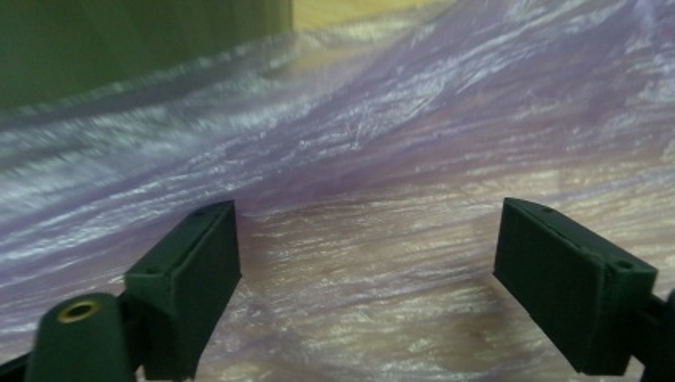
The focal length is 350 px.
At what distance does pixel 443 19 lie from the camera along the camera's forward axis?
18.0 cm

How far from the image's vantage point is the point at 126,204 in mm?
126

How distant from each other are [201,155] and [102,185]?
0.119 feet

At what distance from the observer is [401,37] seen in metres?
0.175

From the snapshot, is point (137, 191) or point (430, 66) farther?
point (430, 66)

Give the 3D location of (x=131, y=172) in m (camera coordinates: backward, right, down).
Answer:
(-0.128, -0.077, -0.007)

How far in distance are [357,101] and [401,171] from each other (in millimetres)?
38

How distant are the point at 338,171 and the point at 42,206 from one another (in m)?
0.106

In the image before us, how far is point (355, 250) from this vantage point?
0.413ft

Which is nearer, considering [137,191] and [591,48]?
[137,191]

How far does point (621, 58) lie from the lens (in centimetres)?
17.7

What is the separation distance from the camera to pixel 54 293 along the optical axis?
0.370ft

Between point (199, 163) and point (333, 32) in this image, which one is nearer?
point (199, 163)

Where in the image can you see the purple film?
[382, 159]

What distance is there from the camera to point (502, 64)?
0.171 meters

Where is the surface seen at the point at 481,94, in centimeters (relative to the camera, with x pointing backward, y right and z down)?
(-16.1, 6.8, -4.5)

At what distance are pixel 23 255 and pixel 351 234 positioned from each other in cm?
11.1

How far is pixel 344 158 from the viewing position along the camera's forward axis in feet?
0.460
